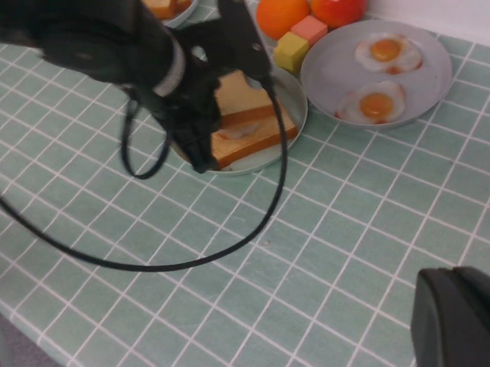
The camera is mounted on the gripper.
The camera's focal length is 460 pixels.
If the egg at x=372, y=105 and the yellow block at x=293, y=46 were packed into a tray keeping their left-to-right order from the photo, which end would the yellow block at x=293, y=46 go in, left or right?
Left.
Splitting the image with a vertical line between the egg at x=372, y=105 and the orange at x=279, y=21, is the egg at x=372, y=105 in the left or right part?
Right.
